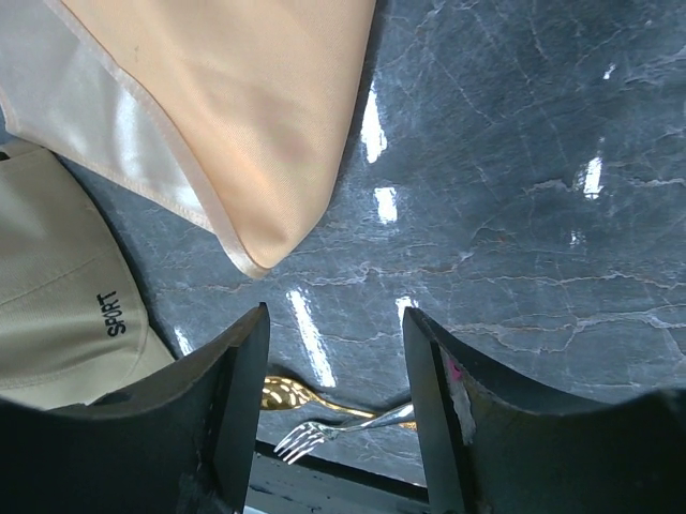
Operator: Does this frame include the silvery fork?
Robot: Yes
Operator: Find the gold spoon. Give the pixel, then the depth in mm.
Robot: <284, 395>, 271 millimeters
